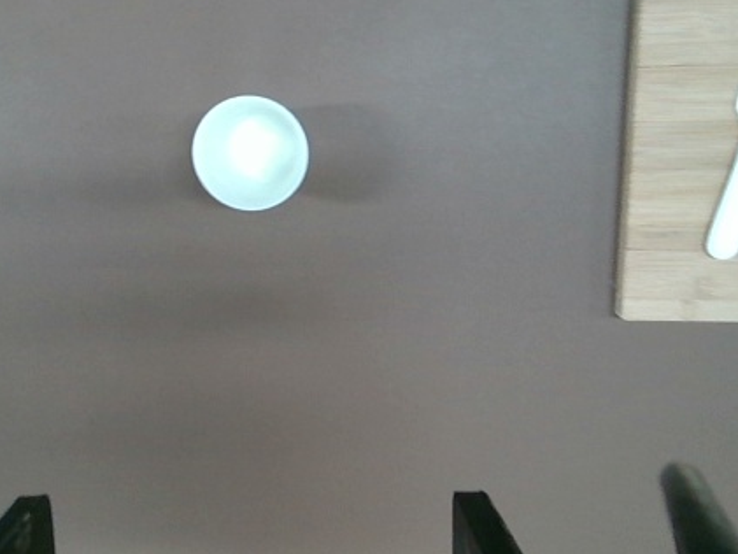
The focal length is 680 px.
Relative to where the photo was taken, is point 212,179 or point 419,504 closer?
point 212,179

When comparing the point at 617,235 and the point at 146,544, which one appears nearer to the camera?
the point at 617,235

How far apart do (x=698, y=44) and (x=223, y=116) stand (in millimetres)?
343

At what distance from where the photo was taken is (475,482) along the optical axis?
0.58m

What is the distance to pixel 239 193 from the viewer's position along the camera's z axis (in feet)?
1.65

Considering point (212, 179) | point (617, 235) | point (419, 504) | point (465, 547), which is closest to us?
point (465, 547)

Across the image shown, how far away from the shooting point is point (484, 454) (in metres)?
0.58

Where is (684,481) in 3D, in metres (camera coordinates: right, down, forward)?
(0.075, 0.049, 0.173)

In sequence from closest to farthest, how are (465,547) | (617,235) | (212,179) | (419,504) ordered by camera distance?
1. (465,547)
2. (212,179)
3. (617,235)
4. (419,504)

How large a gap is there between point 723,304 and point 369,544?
34.5cm

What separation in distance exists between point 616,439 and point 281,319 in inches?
11.27

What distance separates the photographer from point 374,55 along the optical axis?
0.51 meters

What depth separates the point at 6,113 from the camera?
0.52m

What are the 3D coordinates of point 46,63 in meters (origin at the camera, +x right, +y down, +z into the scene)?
(-0.256, -0.169, 0.508)

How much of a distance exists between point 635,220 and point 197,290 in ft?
1.13

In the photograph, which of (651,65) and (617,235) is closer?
(651,65)

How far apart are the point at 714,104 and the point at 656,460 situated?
0.28m

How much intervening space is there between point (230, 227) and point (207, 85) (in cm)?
11.2

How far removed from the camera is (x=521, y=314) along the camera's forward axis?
55.0cm

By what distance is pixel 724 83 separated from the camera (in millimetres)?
503

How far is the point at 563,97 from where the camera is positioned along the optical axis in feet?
1.68

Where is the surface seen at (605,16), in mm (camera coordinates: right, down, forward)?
(169, -187, 499)

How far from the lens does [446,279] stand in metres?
0.54
